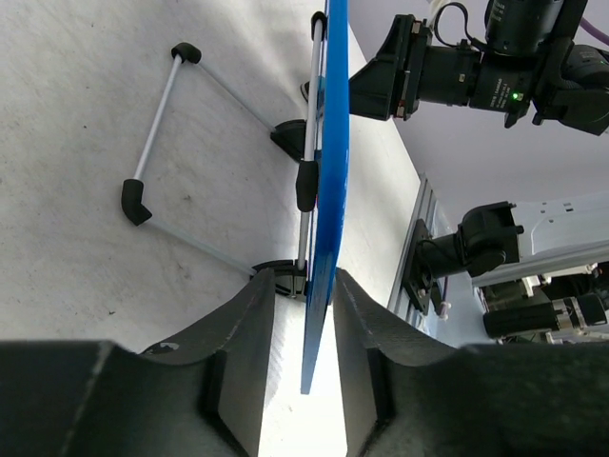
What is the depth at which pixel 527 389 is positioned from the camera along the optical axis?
0.031 m

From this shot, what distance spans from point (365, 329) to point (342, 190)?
0.032m

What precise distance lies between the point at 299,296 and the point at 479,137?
0.649 metres

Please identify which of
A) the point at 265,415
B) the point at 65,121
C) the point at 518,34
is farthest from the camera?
the point at 518,34

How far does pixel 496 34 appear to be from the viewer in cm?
34.2

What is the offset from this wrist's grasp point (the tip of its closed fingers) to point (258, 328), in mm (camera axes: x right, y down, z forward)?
(-11, 7, -53)

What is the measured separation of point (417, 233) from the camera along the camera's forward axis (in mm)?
612

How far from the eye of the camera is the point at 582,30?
1.993 feet

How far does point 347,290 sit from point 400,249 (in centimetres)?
46.2

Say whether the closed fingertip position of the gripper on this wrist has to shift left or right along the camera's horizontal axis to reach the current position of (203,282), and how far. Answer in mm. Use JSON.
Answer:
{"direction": "left", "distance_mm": 62}

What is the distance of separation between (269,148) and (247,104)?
0.042m

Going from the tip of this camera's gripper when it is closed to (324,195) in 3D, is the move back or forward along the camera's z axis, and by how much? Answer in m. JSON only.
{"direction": "back", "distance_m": 0.066}

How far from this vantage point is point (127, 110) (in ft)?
0.726

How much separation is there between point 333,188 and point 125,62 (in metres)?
0.214

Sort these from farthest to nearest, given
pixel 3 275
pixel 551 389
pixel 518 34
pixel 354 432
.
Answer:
pixel 518 34, pixel 3 275, pixel 354 432, pixel 551 389

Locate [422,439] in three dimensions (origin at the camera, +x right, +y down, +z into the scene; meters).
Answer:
(0.014, 0.024, 0.044)

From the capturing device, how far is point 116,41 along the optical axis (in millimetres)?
230

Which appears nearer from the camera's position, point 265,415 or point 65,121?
point 65,121

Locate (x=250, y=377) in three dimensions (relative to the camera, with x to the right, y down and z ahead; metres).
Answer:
(-0.013, 0.033, 0.085)

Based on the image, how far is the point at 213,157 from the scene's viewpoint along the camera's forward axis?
27.3cm

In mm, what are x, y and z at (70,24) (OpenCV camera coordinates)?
(-132, -118, 207)

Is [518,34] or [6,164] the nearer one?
[6,164]

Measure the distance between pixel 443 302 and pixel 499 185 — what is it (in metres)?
0.346

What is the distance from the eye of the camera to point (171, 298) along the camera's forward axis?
0.684 feet

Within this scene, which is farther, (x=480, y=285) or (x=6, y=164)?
(x=480, y=285)

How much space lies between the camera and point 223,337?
3.16 inches

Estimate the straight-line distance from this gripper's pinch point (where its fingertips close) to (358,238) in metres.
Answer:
0.303
